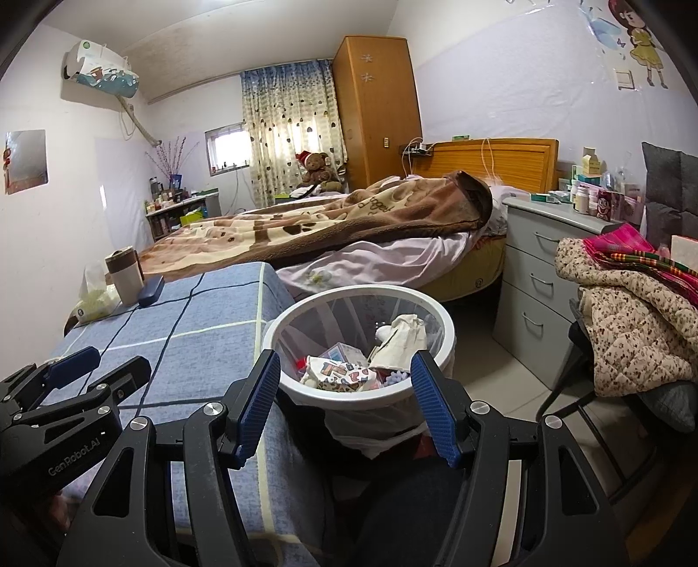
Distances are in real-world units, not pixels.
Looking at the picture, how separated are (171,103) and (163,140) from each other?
1.502 feet

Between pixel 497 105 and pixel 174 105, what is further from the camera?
pixel 174 105

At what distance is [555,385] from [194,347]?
0.999 m

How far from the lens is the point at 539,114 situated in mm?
803

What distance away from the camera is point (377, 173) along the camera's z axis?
6.758ft

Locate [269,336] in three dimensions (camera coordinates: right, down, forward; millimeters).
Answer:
(-94, 61, 336)

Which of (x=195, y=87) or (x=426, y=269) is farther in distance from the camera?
(x=195, y=87)

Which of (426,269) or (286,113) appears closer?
(426,269)

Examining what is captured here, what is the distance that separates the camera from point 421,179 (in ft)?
3.387

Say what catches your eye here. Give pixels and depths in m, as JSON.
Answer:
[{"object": "trash", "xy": [349, 371], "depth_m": 0.269}]

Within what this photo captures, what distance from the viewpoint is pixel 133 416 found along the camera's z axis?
216 mm

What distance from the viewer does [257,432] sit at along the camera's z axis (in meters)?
0.083

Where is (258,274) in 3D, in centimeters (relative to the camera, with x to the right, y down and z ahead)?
(-17.8, -3.0, 55.6)

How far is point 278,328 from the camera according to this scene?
0.359 metres

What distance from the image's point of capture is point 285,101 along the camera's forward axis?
7.459 feet

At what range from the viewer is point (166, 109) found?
2002 millimetres

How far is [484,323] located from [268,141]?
2576mm

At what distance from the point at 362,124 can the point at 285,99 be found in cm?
107.7
